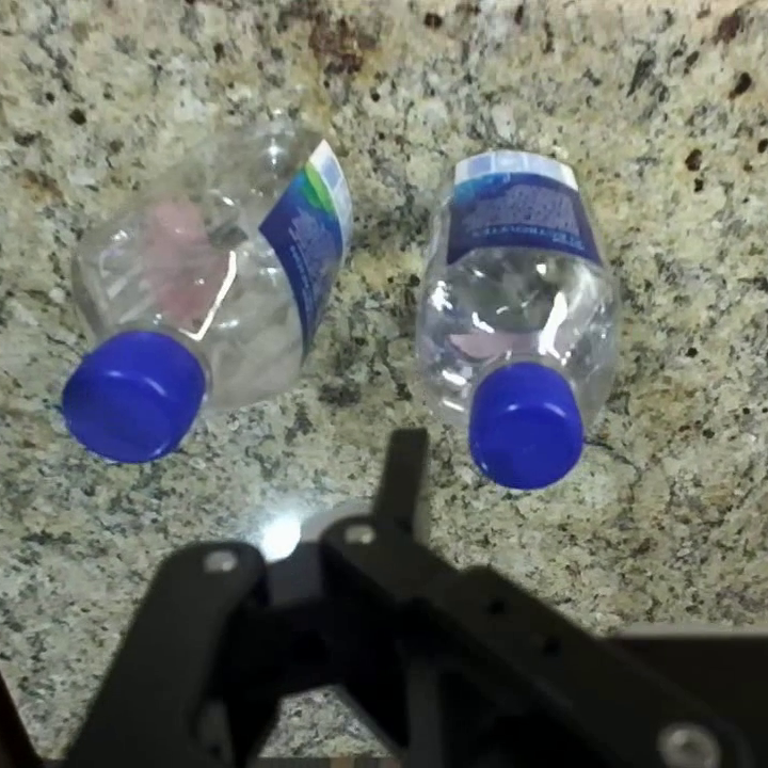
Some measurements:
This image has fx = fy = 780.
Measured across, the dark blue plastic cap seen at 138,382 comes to 3.0 centimetres.
